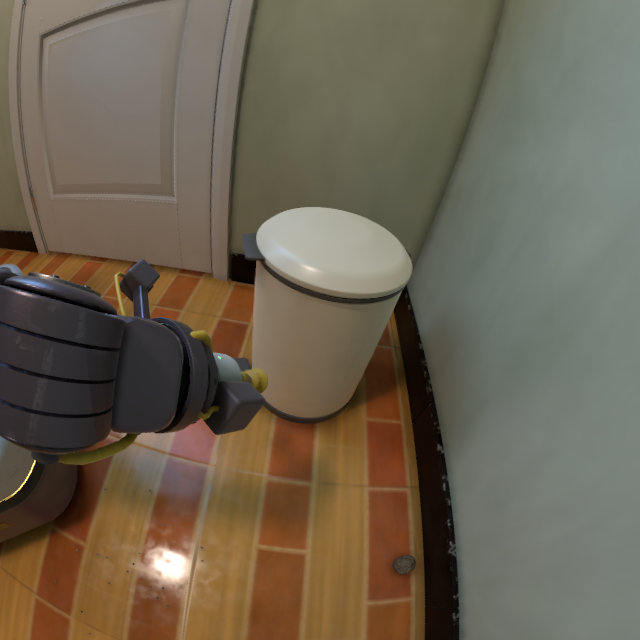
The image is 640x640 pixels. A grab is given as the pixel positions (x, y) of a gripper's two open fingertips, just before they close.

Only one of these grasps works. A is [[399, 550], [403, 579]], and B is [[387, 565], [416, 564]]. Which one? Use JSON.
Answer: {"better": "A", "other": "blocked"}

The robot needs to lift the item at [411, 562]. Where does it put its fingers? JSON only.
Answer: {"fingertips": [[402, 550], [402, 579]]}

